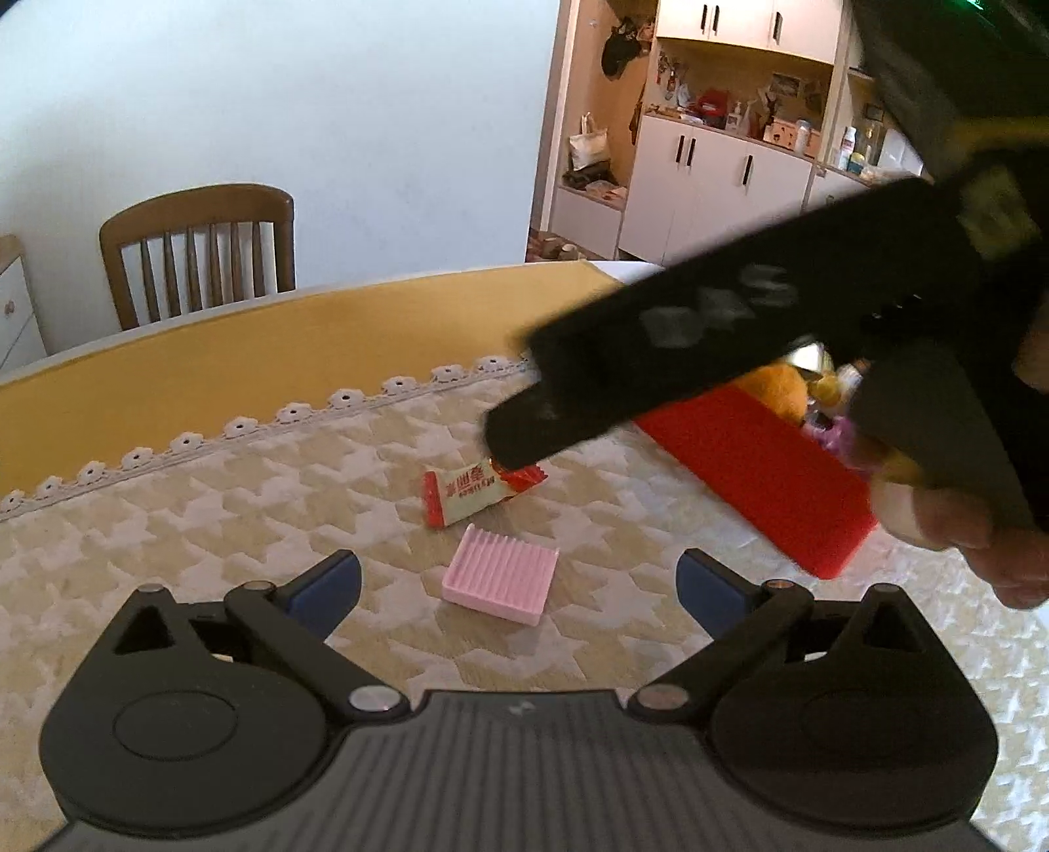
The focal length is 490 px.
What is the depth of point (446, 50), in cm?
84.1
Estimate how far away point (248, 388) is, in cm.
28.7
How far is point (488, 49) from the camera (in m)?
0.88
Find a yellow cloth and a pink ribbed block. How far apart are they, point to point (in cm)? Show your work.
Yellow cloth: at (143, 392), depth ≈ 27.1 cm
Pink ribbed block: at (497, 575), depth ≈ 20.0 cm
Gap across the image ≈ 27.1 cm
Depth gap = 27.1 - 20.0 = 7.1 cm
Distance = √(gap across the image² + depth gap²) = √(27.1² + 7.1²) = 28.0 cm
